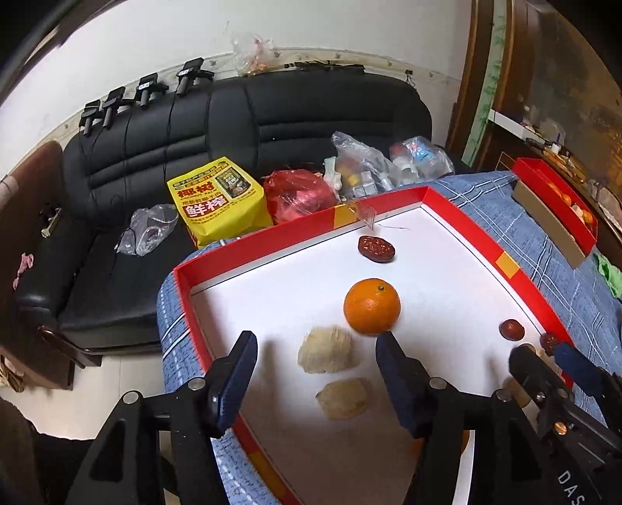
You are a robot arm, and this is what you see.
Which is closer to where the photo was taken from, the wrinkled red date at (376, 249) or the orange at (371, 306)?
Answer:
The orange
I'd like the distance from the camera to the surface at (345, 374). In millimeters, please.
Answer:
131 millimeters
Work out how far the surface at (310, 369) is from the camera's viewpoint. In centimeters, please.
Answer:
12.5 centimeters
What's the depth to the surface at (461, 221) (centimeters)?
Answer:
21.8 centimeters
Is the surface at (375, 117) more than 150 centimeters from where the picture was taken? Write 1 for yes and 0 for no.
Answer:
0
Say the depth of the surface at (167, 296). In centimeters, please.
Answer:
17.5 centimeters
